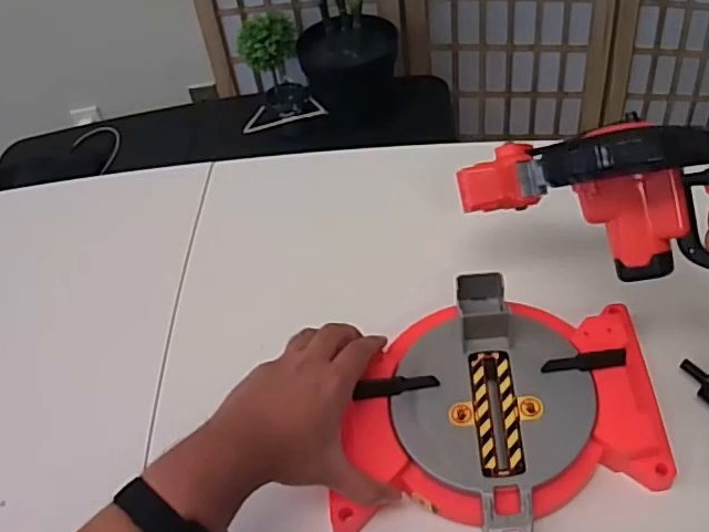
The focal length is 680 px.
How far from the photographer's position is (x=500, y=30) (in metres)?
1.257

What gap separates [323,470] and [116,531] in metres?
0.147

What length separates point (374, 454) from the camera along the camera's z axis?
1.531ft

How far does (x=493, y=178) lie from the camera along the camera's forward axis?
51.0 centimetres

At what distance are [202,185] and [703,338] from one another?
531mm

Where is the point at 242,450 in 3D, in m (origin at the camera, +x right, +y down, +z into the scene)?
(-0.069, 0.109, 0.394)

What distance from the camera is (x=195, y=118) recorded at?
1420 millimetres

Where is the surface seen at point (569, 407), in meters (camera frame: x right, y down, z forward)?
(0.155, 0.102, 0.468)

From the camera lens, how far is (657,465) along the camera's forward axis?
0.446 m

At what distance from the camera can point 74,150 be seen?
1.348 m

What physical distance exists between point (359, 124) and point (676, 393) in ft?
2.878

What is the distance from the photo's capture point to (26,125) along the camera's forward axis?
1.452 meters

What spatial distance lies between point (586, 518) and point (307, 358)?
0.236 metres

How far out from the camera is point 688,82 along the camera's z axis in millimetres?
1293

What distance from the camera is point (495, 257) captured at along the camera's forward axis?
0.600 metres

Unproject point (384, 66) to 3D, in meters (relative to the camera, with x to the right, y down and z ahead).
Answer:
(0.049, -0.363, 1.197)
